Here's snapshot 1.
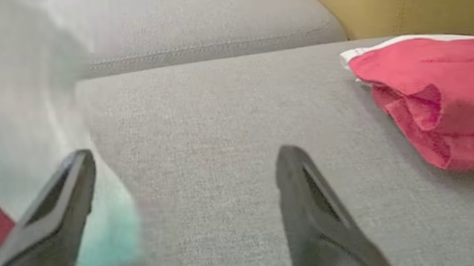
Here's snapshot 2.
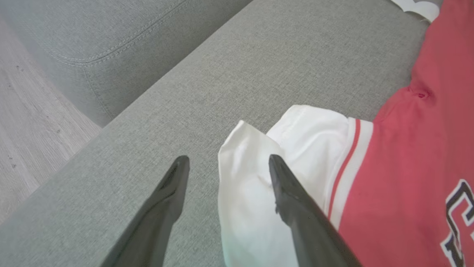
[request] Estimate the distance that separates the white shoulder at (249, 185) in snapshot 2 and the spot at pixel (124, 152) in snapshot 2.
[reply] Around 11.8 cm.
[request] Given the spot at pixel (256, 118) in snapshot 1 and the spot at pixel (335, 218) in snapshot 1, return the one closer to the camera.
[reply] Going with the spot at pixel (335, 218) in snapshot 1.
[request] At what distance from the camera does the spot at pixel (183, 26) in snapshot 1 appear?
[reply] About 64.9 cm from the camera.
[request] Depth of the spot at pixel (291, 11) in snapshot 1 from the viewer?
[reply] Close to 68.0 cm.
